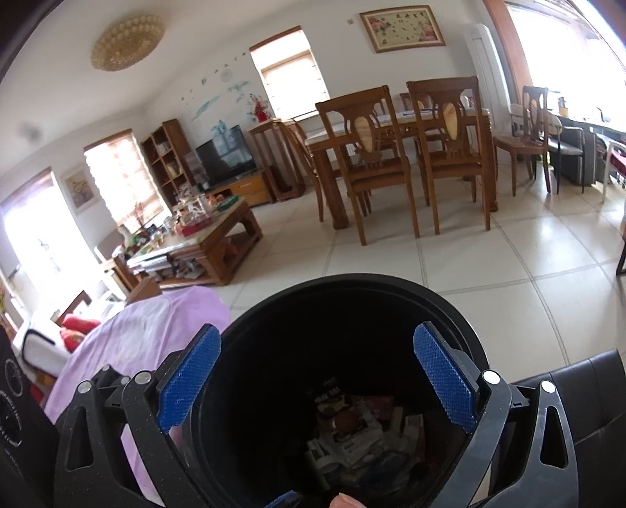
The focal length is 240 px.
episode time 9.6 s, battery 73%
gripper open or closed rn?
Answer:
Open, fingers apart.
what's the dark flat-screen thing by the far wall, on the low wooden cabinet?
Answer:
It's a TV.
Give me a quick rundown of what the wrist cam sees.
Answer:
It's a bright living and dining room with a pale tiled floor, wooden furniture and a TV by the far wall. In front, the gripper's blue-padded fingers are over a dark round container with some litter at the bottom.
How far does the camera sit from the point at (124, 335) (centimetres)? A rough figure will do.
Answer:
The camera depth at the point at (124, 335) is 36 cm.
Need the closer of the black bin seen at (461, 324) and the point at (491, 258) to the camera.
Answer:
Of the black bin seen at (461, 324) and the point at (491, 258), nearest the camera position is the black bin seen at (461, 324).
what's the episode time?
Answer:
The episode time is 9.6 s.
